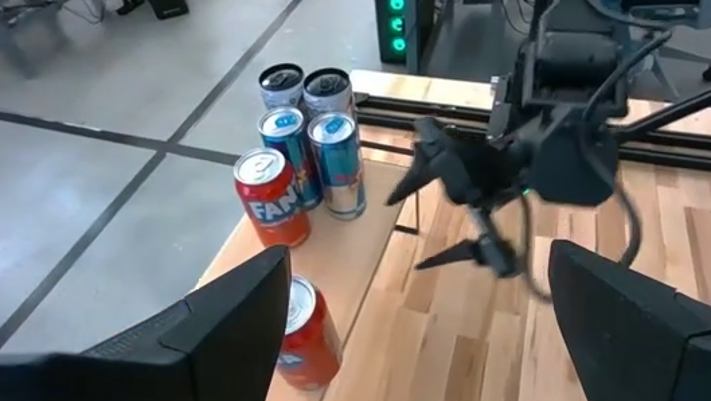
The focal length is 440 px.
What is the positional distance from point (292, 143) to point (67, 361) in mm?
454

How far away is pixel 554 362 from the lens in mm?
553

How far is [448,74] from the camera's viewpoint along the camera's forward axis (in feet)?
7.340

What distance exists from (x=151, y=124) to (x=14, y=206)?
2.339ft

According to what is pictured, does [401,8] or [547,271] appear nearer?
[547,271]

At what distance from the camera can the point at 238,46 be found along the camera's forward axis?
2764 mm

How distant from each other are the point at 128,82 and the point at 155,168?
34.41 inches

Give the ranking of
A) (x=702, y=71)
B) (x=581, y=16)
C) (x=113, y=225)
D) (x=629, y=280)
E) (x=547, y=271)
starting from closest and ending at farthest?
(x=629, y=280), (x=547, y=271), (x=581, y=16), (x=113, y=225), (x=702, y=71)

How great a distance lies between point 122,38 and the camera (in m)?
3.016

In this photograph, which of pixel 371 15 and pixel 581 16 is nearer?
pixel 581 16

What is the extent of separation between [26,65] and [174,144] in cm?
151.4

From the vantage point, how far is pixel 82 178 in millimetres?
2129

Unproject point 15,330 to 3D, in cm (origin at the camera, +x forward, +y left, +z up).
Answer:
(164.0, 123.8, -47.3)

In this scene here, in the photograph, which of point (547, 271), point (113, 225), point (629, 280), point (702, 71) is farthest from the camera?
point (702, 71)

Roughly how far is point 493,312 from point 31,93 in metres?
3.096

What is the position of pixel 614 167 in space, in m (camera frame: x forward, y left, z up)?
(0.303, -0.187, 0.024)

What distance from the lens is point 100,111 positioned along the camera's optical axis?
248.6 cm

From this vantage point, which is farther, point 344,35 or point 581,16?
point 344,35

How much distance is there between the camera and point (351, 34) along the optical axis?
269.2 cm

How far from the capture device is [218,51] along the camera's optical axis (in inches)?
107.97

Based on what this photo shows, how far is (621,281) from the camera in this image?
8.0 centimetres

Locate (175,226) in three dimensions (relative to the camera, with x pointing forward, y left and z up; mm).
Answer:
(1852, 749, -109)

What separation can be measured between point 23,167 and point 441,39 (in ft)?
7.543
